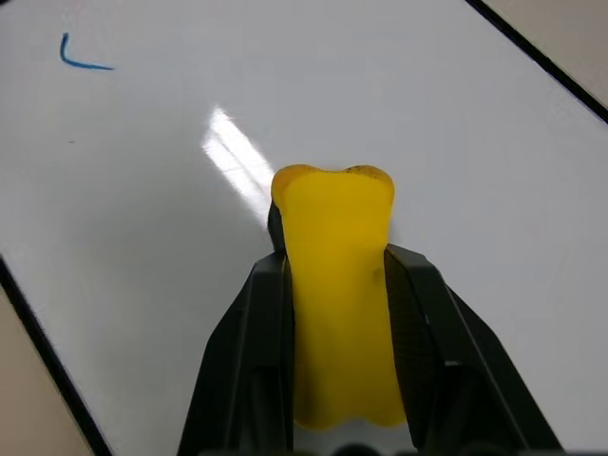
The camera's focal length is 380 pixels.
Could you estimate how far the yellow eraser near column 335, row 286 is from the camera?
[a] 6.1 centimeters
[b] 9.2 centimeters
[b]
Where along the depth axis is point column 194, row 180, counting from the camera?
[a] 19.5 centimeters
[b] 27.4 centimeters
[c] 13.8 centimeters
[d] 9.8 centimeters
[c]
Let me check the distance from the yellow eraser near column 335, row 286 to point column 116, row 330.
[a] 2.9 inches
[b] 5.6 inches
[a]
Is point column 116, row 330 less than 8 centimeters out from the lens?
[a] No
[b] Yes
[a]
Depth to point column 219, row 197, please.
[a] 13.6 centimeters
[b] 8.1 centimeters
[a]
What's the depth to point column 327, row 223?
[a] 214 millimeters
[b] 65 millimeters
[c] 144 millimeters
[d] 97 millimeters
[d]
